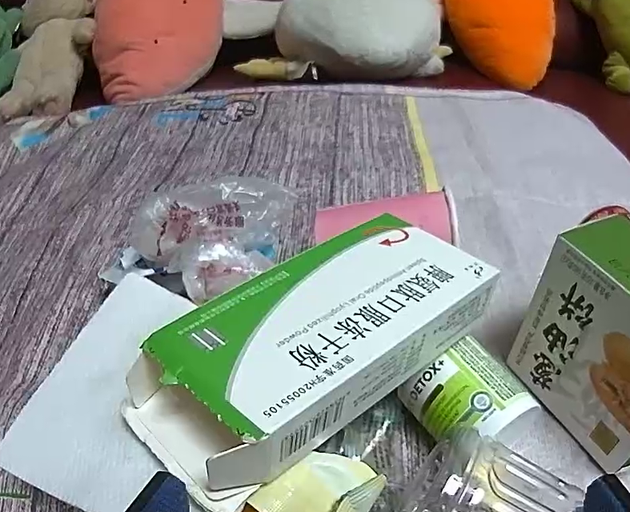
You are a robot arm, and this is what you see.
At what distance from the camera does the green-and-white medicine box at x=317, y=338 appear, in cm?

17.2 centimeters.

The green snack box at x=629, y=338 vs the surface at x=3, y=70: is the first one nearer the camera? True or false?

True.

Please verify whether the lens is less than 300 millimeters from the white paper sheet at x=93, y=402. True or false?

True.

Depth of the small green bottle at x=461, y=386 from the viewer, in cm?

21.1 centimeters.

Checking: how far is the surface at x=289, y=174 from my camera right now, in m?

0.440 meters.

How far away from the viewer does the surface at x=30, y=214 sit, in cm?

43.9 centimeters.

